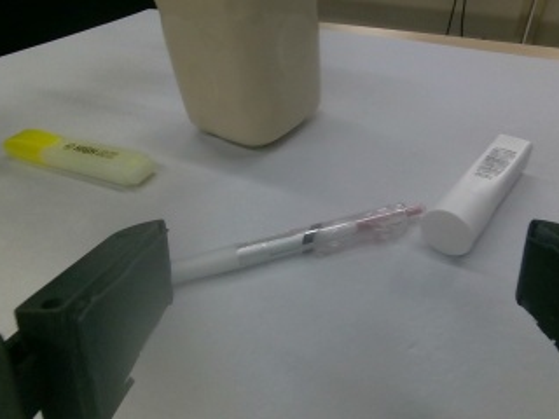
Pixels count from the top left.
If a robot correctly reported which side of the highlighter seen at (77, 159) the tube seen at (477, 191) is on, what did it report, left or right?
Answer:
right
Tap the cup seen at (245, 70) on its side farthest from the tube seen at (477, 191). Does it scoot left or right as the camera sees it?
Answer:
right
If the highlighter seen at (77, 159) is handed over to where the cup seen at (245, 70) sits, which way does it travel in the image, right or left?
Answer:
right
